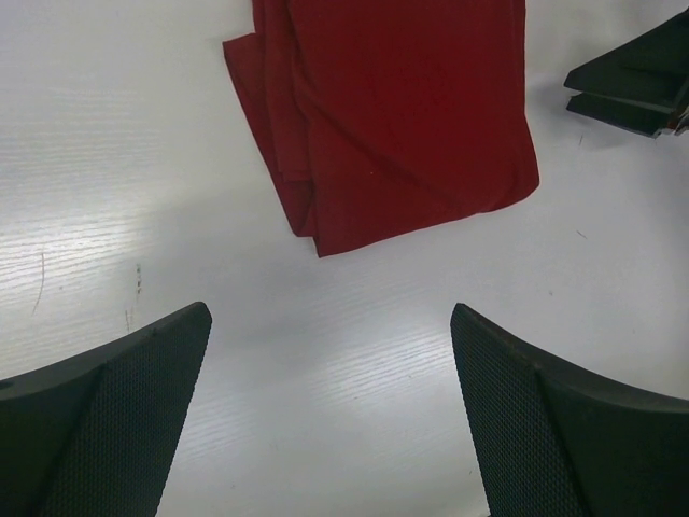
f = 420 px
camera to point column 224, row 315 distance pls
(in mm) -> 298 millimeters
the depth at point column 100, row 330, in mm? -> 269 millimeters
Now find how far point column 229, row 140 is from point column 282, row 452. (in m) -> 0.233 meters
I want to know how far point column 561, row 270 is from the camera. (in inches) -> 16.8 inches
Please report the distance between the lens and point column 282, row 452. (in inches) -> 12.6 inches
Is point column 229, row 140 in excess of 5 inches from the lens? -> yes
